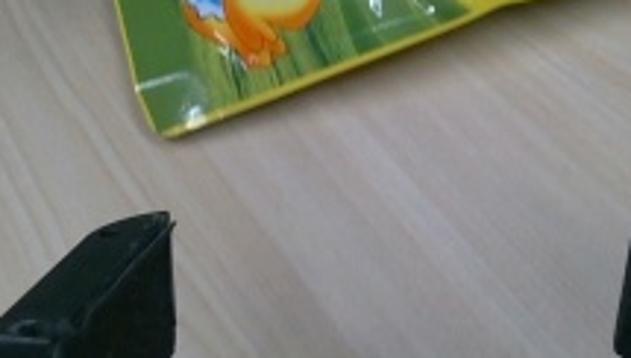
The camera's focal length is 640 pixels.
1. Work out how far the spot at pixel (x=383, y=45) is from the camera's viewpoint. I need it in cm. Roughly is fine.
Depth: 19 centimeters.
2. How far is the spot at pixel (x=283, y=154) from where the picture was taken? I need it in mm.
The spot at pixel (x=283, y=154) sits about 186 millimeters away.
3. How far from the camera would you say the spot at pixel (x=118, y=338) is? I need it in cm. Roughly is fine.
8 centimeters.
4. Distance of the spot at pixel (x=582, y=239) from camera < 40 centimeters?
Yes.
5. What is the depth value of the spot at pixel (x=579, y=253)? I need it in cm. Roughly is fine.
Roughly 16 centimeters.
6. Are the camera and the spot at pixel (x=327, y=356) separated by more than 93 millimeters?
Yes.
